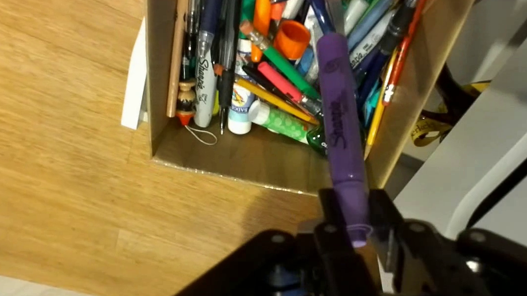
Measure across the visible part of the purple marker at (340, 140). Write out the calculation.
Physical span ≈ 1.6 cm
Edge pixels: (326, 142), (360, 138)
Span in the image = √((360 - 326)² + (142 - 138)²) = 34 px
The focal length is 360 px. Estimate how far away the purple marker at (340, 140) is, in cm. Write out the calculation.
Depth = focal length · physical span / span in the image = 360 · 1.6 / 34 = 16.9 cm
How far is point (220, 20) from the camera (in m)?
0.25
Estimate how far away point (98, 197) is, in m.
1.10
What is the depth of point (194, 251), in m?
1.23
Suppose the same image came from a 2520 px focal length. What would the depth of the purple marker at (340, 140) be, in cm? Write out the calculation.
Depth = focal length · physical span / span in the image = 2520 · 1.6 / 34 = 118.6 cm
